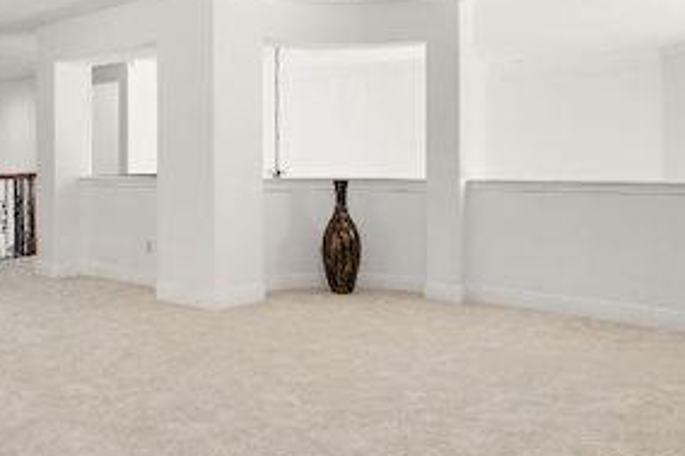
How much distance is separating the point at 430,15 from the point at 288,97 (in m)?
4.67

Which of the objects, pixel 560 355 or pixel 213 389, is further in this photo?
pixel 560 355

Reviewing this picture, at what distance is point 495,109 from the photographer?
11.5m

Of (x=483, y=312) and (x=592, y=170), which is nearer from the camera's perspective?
(x=483, y=312)

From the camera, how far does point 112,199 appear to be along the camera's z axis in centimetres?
682

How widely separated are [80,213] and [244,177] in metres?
2.41

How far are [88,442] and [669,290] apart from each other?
424cm

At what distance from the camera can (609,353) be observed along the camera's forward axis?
459 cm

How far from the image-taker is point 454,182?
605cm

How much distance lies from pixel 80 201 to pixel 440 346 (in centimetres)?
427

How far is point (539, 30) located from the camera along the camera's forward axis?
26.9 feet

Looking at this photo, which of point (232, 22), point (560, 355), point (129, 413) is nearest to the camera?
point (129, 413)

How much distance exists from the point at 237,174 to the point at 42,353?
7.13ft

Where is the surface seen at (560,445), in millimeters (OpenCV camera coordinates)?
(856, 869, 3076)

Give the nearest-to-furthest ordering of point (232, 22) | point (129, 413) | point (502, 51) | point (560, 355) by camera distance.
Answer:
point (129, 413) < point (560, 355) < point (232, 22) < point (502, 51)

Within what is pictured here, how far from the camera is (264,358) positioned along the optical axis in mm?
4138

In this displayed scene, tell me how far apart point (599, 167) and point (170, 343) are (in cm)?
815

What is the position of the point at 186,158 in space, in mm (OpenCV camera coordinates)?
(-1297, -582, 5522)

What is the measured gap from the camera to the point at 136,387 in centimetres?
352

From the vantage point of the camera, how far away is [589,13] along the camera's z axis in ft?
24.4

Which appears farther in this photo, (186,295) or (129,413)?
(186,295)

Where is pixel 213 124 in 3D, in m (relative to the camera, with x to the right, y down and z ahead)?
(-1.04, -0.83, 5.33)

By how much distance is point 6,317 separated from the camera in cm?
495
